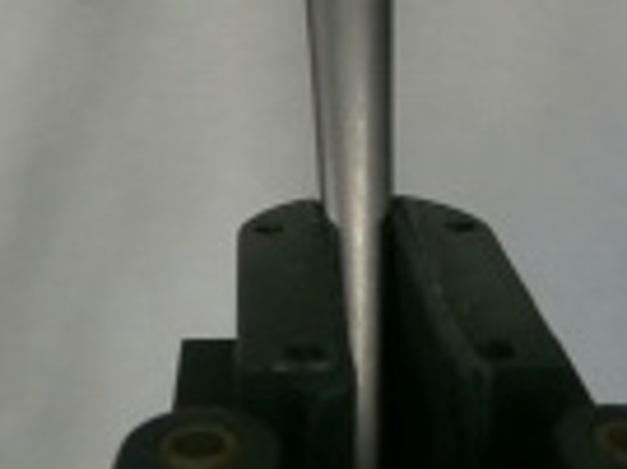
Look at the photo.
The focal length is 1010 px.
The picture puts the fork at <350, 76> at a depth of 3.6 in.
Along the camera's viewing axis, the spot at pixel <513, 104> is 6.7 in out.
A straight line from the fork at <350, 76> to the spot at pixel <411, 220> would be 0.6 in long.
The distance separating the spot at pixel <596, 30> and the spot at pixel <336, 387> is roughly 4.8 in.
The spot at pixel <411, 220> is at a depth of 3.6 in.
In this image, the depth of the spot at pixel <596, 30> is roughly 6.9 in.
